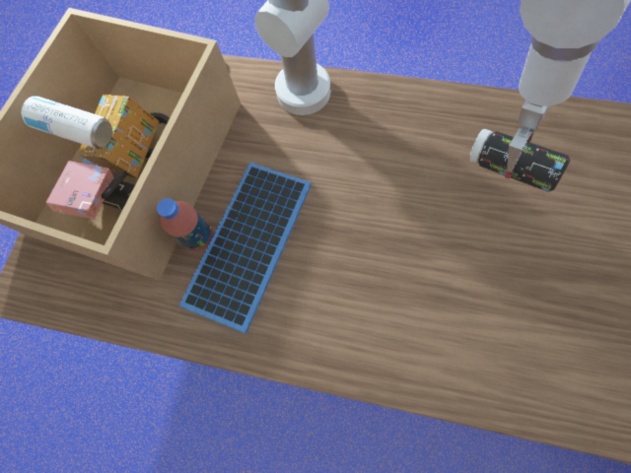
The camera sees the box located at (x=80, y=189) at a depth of six hundred forty-five millimetres.
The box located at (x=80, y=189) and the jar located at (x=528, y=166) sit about seven hundred millimetres from each other.
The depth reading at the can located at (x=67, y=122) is six hundred fifty-five millimetres.
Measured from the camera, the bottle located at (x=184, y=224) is six hundred fifty-two millimetres away.
